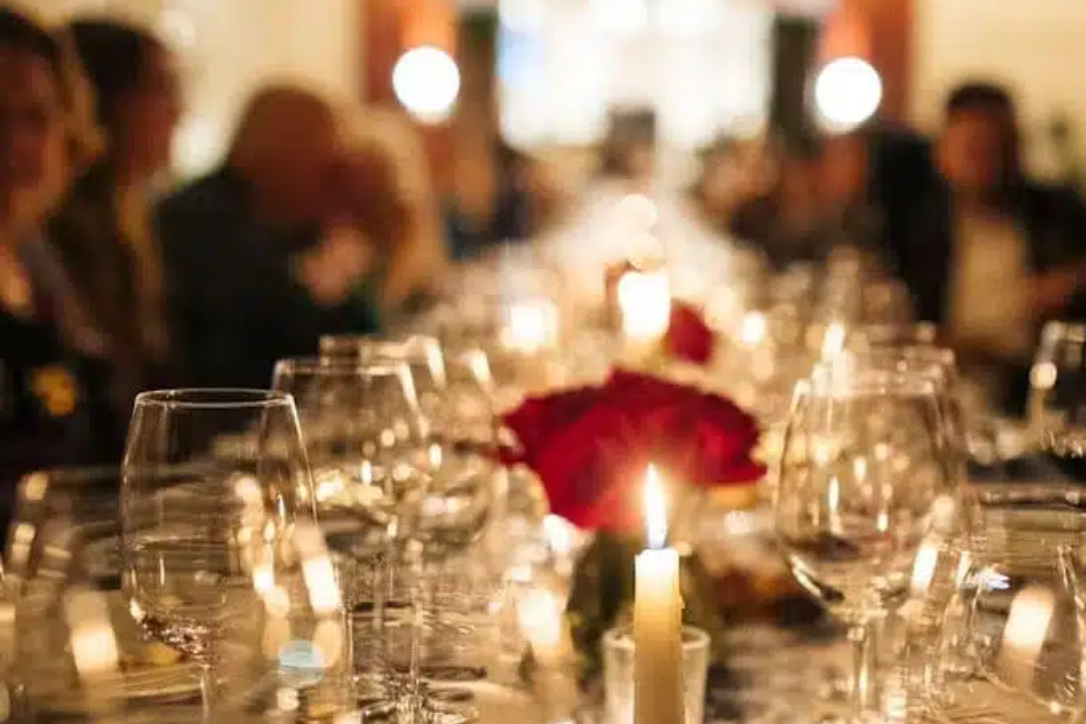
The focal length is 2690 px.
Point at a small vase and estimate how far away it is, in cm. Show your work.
Position in the image: (619, 590)
Edge pixels: (571, 595), (715, 596)
Size in the image = √((715 - 571)² + (596 - 595)²) = 144 px
Actual size ≈ 7.4 cm
Depth = focal length × actual size / size in the image = 2690 × 7.4 / 144 = 138.2 cm
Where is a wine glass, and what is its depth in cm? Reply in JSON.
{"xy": [859, 530], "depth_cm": 127.1}
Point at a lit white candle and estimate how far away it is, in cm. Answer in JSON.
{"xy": [657, 668], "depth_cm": 112.4}
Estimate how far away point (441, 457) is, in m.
1.398
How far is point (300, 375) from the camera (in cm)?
141.0
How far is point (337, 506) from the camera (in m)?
1.363
